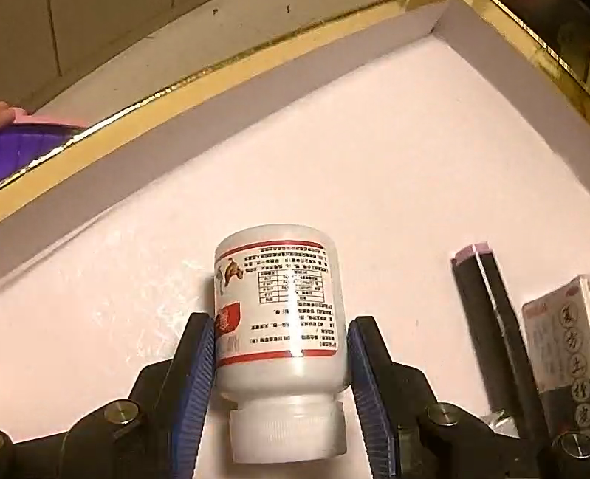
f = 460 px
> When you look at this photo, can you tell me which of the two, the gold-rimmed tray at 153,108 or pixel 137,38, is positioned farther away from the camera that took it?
pixel 137,38
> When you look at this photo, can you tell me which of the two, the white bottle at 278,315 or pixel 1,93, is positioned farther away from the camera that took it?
pixel 1,93
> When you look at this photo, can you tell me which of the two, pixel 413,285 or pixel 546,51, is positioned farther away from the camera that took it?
pixel 546,51
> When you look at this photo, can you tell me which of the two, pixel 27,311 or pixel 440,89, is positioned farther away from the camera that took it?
pixel 440,89
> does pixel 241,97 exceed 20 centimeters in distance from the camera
no
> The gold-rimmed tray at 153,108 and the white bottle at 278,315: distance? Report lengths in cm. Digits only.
6.5
